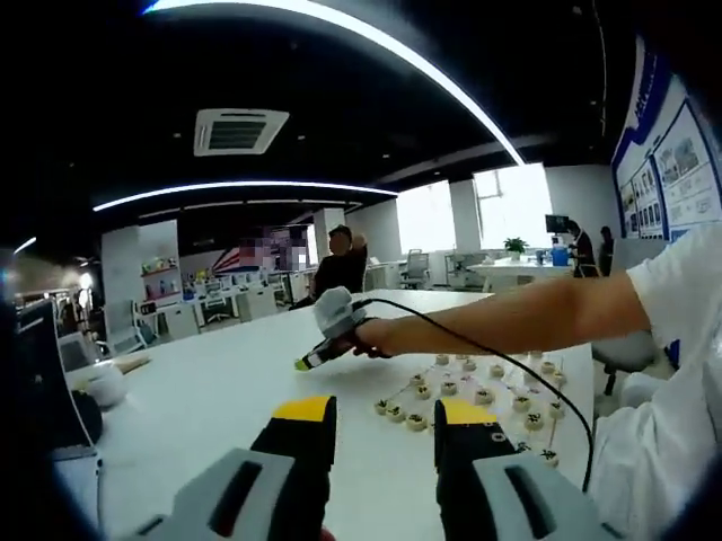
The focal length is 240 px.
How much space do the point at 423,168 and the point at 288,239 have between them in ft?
9.830

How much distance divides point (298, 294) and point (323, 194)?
2564mm

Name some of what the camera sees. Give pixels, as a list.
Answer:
- black cable (496,349)

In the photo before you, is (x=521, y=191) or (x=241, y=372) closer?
(x=241, y=372)

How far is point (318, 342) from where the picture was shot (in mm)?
659

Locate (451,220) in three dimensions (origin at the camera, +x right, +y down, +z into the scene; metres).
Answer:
(1.660, -1.613, 5.014)

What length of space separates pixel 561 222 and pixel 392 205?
164.00 inches

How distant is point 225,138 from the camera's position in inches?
67.96

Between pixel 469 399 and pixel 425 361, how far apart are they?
0.163m

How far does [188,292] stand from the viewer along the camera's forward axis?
306.2 centimetres

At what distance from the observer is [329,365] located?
49.8 cm

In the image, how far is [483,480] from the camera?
0.154 ft

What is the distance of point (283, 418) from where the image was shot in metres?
0.082

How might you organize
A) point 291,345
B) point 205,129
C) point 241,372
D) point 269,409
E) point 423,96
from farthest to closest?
point 423,96 → point 205,129 → point 291,345 → point 241,372 → point 269,409

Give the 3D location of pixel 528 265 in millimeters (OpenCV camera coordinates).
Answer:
(1501, -267, 2031)

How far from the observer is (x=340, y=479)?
195 mm

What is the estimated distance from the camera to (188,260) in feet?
13.364

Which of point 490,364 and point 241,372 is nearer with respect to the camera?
point 490,364
